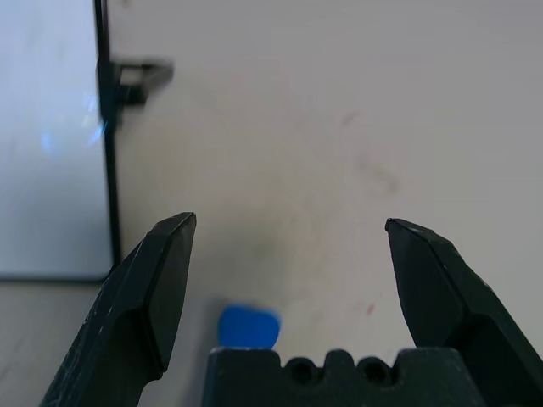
- Calculate the distance from the eraser at x=248, y=327 to the point at x=137, y=59.
- 0.164 meters
- Does the eraser at x=248, y=327 or the point at x=243, y=387 sit farther from the camera?
- the eraser at x=248, y=327
- Is the point at x=158, y=363 farther from the camera than the point at x=206, y=295, or is it the other way around?
- the point at x=206, y=295
